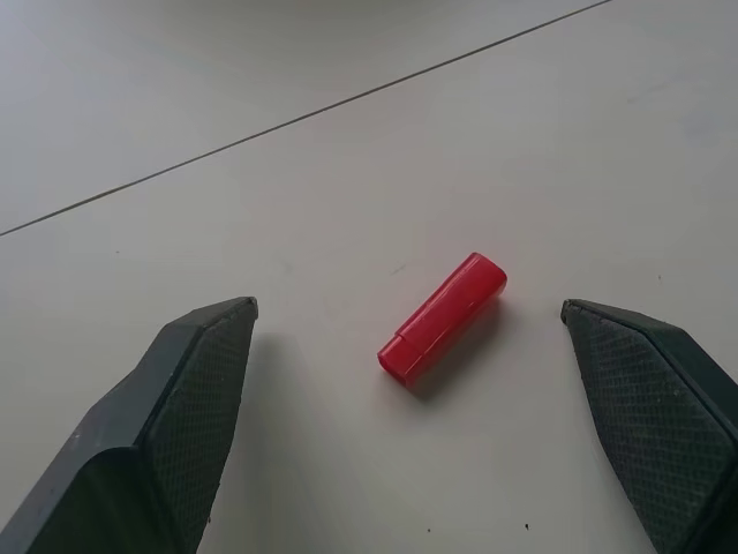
> How long is the cap? I need it in cm.
3 centimeters.
